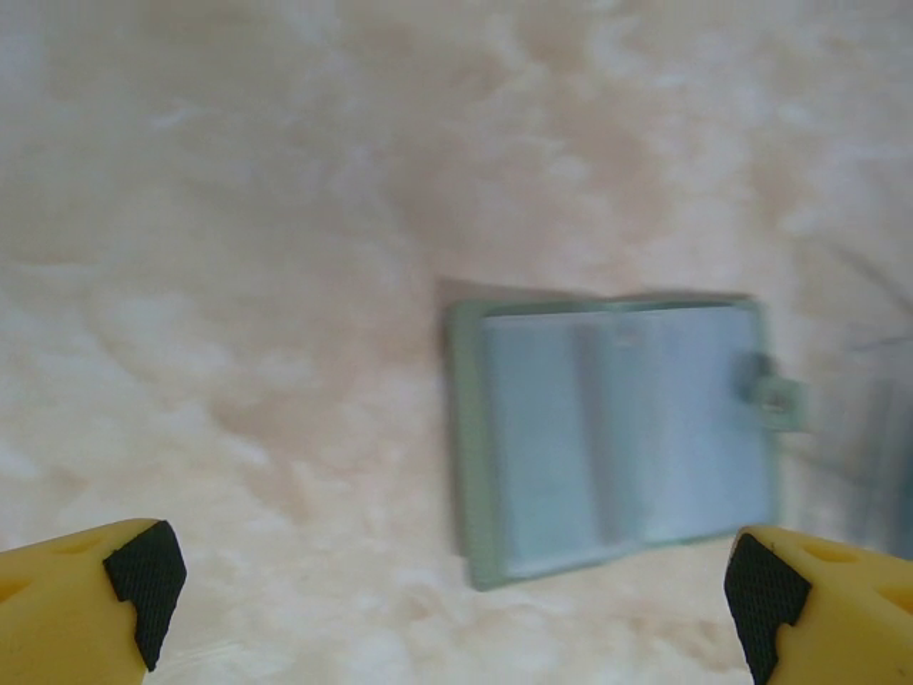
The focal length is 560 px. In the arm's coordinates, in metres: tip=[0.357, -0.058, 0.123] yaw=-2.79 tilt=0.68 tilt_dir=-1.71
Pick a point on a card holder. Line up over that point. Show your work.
Card holder: at (614, 428)
Spot straight below the gripper: (337, 483)
Error right in the picture ≈ 0.105 m
Error up in the picture ≈ 0.020 m
Picture right, in the arm's axes = (cos(yaw), sin(yaw)) = (cos(-2.79), sin(-2.79)) = (-0.939, -0.344)
Picture up, in the arm's axes = (-sin(yaw), cos(yaw)) = (0.344, -0.939)
Move = error right * picture right + error up * picture up = 0.105 * (-0.939, -0.344) + 0.020 * (0.344, -0.939) = (-0.092, -0.055) m
Goal = tip + move = (0.357, -0.058) + (-0.092, -0.055) = (0.265, -0.113) m
Distance to move = sqrt((-0.092)^2 + (-0.055)^2) = 0.107 m
Lined up before the move (within 0.02 m)? 0.107 >= 0.02, so no
